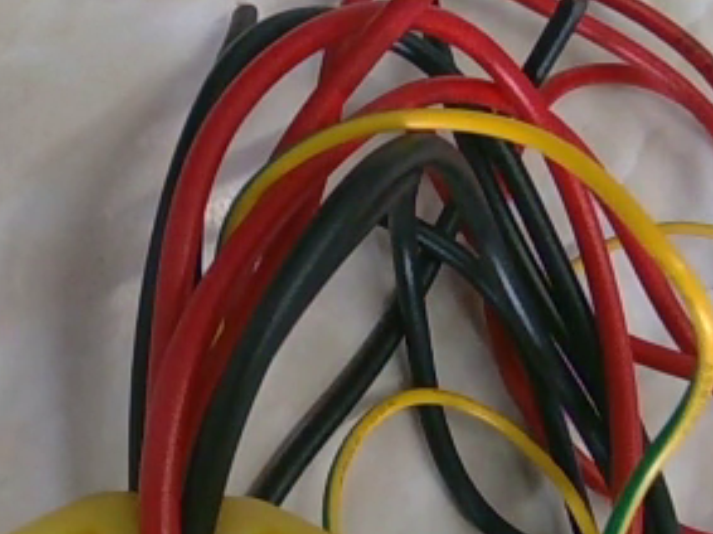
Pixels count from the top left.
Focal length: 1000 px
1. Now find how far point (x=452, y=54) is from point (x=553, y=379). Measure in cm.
around 4.5 cm
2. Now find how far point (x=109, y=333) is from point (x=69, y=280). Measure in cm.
around 0.8 cm
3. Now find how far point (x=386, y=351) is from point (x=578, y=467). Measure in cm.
around 3.1 cm
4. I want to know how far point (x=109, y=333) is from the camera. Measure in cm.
around 11.1 cm
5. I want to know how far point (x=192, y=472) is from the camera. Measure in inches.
around 3.0 in
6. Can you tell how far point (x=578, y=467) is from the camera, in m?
around 0.142 m
